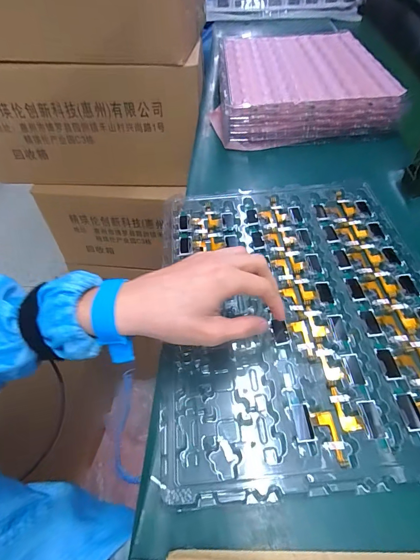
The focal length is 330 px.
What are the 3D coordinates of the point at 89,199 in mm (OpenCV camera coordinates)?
(-296, -197, 814)

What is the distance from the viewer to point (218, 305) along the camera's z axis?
0.908 ft

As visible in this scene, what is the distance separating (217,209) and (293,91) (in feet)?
0.929

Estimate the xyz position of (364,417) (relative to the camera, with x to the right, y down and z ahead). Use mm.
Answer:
(134, 120, 291)

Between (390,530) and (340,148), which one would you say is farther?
(340,148)

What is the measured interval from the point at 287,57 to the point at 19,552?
0.860 m

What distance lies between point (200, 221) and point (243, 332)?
216 mm

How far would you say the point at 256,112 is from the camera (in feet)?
1.782

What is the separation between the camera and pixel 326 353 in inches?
12.99

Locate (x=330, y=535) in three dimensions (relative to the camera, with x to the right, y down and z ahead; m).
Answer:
(0.088, 0.186, 0.244)

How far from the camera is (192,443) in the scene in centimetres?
28.6

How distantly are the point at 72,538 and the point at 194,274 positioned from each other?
1.001 feet

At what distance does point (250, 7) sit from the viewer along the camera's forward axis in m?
1.068

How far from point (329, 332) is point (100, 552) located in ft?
1.054

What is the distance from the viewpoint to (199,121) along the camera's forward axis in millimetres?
628

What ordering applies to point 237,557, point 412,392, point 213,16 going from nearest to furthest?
point 237,557 → point 412,392 → point 213,16

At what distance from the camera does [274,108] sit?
0.540 metres

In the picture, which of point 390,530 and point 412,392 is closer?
point 390,530

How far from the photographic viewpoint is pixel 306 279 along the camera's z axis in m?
0.387

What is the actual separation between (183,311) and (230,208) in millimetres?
244

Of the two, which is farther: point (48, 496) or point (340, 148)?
point (340, 148)

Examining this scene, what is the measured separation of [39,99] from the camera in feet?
2.181

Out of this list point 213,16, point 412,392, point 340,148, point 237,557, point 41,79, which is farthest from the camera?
point 213,16
